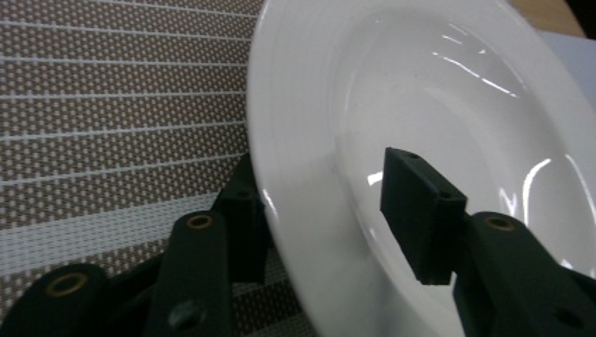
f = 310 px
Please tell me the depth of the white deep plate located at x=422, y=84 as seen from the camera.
159mm

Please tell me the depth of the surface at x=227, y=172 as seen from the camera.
107mm

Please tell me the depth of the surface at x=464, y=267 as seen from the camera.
67mm

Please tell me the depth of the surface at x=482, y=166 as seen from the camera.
164mm

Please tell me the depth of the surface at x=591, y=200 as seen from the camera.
156mm

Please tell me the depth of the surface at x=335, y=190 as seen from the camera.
90mm

